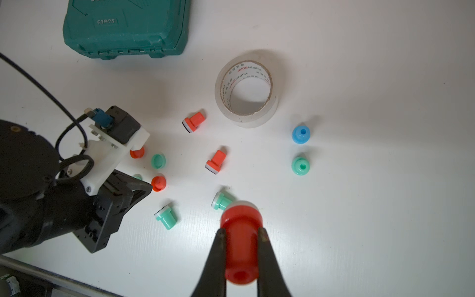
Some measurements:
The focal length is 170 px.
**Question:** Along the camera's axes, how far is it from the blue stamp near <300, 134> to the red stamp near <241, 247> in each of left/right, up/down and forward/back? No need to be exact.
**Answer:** 9 cm to the left / 6 cm down / 16 cm back.

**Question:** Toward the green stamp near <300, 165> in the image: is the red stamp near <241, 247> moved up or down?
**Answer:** Up.

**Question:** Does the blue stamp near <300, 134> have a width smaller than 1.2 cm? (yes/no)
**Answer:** No.

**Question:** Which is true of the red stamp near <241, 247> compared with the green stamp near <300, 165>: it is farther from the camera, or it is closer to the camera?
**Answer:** Closer.

